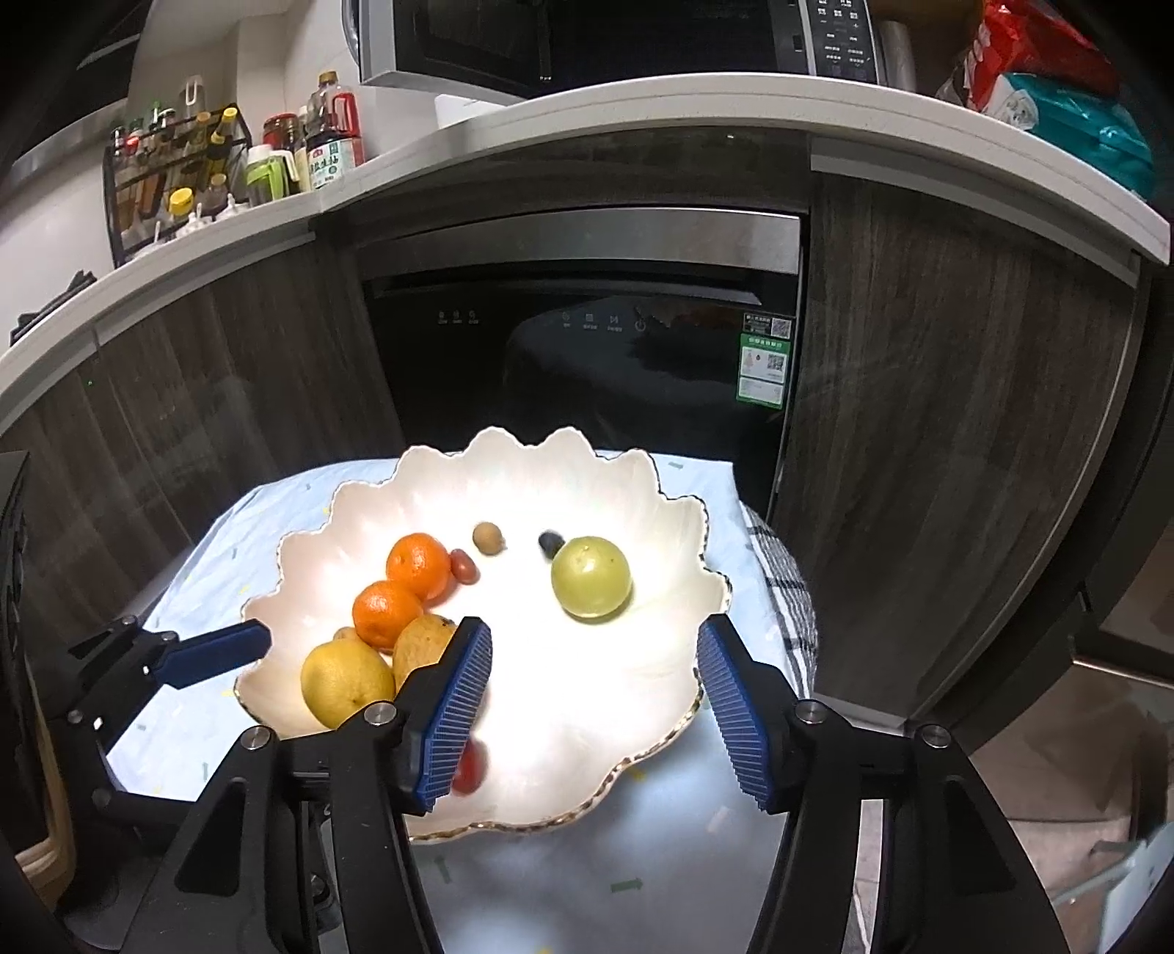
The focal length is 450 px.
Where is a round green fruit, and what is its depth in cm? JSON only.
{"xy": [591, 578], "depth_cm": 25.1}
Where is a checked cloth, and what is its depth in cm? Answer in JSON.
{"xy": [786, 588], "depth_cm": 28.5}
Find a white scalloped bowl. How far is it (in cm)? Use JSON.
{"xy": [514, 445], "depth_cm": 33.6}
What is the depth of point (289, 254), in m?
0.462
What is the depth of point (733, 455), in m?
0.438
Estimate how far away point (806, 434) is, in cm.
38.4
